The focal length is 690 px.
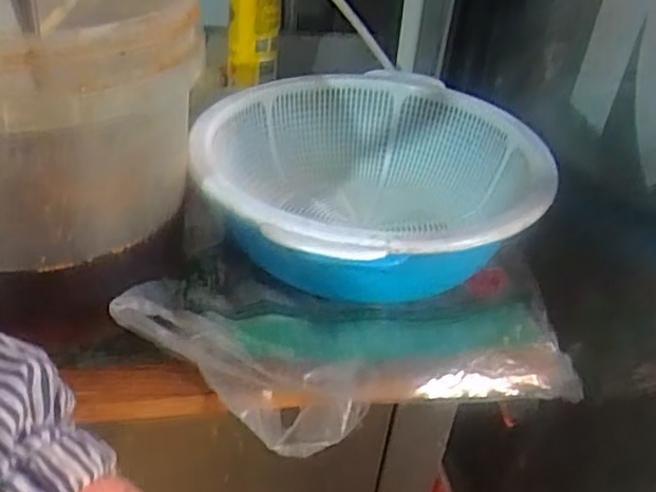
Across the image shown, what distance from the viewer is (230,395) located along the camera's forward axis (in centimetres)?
38.0

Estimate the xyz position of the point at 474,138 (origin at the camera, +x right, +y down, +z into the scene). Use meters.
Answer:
(0.112, -0.082, 0.523)

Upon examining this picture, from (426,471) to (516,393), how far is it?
17.3 centimetres

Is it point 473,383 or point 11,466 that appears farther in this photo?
point 473,383

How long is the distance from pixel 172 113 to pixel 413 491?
36.2 cm

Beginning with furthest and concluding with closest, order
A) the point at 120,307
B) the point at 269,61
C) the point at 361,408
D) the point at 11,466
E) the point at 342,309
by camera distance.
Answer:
the point at 269,61 > the point at 342,309 > the point at 361,408 > the point at 120,307 > the point at 11,466

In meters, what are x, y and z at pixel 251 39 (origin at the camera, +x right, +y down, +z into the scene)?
(-0.069, -0.188, 0.625)

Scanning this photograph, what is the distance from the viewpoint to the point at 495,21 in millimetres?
540

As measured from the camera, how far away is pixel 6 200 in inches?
13.44

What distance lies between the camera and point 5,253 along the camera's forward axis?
0.364 m

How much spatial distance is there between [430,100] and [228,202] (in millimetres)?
213

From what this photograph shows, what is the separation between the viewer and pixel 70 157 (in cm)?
33.0

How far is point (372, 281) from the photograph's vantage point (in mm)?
424

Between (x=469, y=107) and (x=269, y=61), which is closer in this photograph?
(x=469, y=107)

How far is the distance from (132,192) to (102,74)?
77mm

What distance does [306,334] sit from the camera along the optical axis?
410 millimetres

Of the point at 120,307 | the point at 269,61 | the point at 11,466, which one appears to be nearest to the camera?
the point at 11,466

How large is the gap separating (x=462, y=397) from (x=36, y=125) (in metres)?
0.264

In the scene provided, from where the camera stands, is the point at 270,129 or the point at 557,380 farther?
the point at 270,129

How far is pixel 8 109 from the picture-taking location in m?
0.296

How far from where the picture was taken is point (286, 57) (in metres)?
0.711

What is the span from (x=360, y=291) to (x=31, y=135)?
0.702ft

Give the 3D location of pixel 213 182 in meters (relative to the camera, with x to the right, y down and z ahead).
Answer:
(-0.068, -0.038, 0.412)
